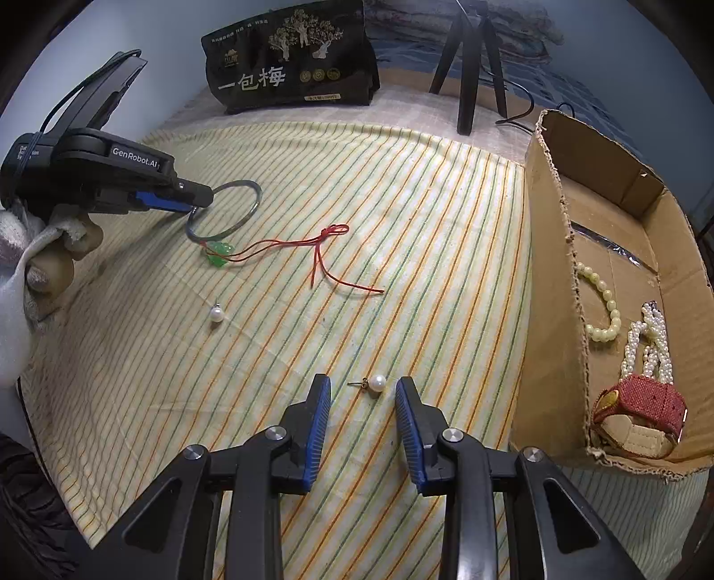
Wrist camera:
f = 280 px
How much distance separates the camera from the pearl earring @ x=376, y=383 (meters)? 0.126 meters
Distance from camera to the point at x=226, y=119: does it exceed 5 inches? Yes
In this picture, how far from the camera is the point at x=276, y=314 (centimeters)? 14.9 centimeters
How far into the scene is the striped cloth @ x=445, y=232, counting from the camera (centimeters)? 16.6 centimeters
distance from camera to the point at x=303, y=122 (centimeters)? 23.9 centimeters
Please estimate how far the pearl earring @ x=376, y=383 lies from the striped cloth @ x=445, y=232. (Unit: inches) 4.1 inches
